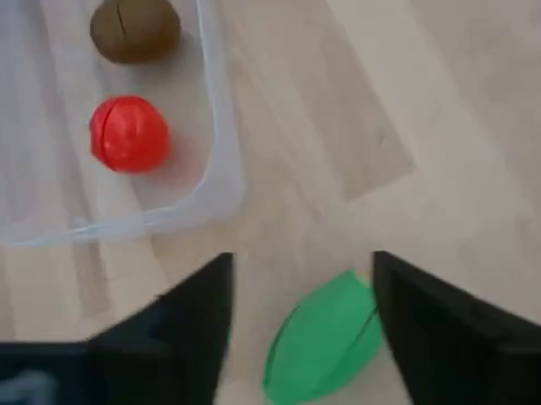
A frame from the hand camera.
### How far does the camera sit from the point at (458, 280)? (Unit: m)
Roughly 0.213 m

### How far does the camera sit from the point at (230, 80)? (Unit: m)
Roughly 0.276 m

### the depth at the point at (455, 179)? (Unit: m)
Roughly 0.223 m

### Depth to the point at (82, 329), please. (Unit: m)
Roughly 0.268 m

### Compute the depth of the point at (182, 195) in camera coordinates. (Unit: m)
Roughly 0.268 m

